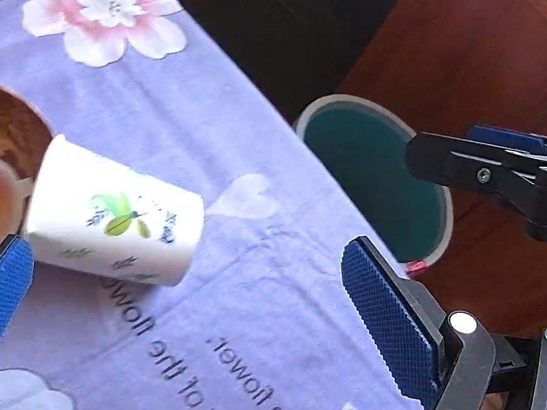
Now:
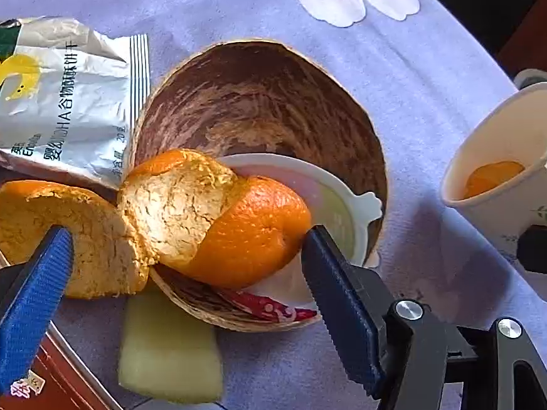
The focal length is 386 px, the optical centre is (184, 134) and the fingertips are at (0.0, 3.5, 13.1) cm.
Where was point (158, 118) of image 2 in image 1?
out of view
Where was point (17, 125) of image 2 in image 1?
out of view
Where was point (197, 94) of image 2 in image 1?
out of view
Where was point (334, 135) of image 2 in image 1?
[39, 146]
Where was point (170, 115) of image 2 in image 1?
out of view
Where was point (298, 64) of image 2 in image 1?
[9, 98]
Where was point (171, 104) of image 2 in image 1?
out of view
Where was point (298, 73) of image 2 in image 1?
[11, 103]
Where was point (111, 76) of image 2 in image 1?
out of view
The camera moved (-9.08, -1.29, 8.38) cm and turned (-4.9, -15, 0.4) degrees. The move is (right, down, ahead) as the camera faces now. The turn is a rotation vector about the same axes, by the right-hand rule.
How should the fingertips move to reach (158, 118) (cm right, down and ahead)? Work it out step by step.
Same point in image 1: out of view, so can't triangulate
Depth by eye ≈ 13.6 cm
Right of the camera = (x − centre x) × depth ÷ focal length = (158 − 184) × 13.6 ÷ 386 = -0.9 cm
Down from the camera = (y − centre y) × depth ÷ focal length = (118 − 134) × 13.6 ÷ 386 = -0.6 cm
Offset = (right, down, depth) − fingertips = (-0.9, -0.6, 13.6) − (0.0, 3.5, 13.1) = (-0.9, -4.1, 0.5) cm
Between the fingers? no
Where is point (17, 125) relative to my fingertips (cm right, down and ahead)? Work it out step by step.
Same point in image 1: out of view, so can't triangulate
Depth by eye ≈ 16.2 cm
Right of the camera ≈ -7.5 cm
Down from the camera ≈ -0.4 cm
Offset = (right, down, depth) − fingertips = (-7.5, -0.4, 16.2) − (0.0, 3.5, 13.1) = (-7.5, -3.9, 3.1) cm
Between the fingers? no
